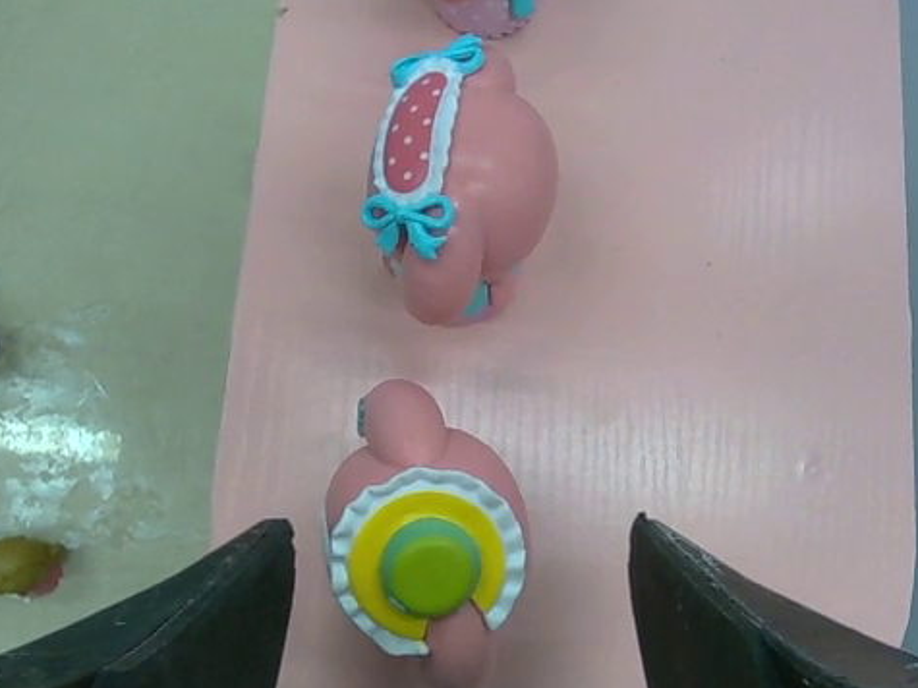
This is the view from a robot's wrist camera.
The small pink plastic figurine seen at 491,2 sits 13.8 centimeters from the gripper's fingertips.
The pink toy seen at 460,198 appears at a camera distance of 13.9 centimeters.
